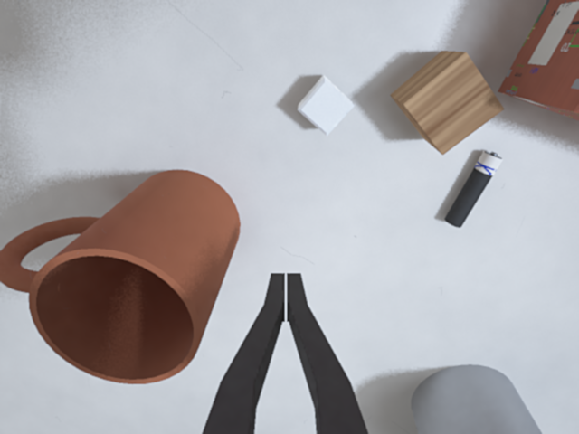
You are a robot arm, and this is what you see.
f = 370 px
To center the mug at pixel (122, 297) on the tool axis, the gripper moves 89 millimetres to the left and 25 millimetres down.
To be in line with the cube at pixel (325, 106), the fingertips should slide 19 millimetres to the right.
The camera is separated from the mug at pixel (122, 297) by 201 millimetres.
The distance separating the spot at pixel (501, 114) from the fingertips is 144 millimetres.
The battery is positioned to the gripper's right.
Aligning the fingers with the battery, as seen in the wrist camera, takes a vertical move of 27 millimetres up.
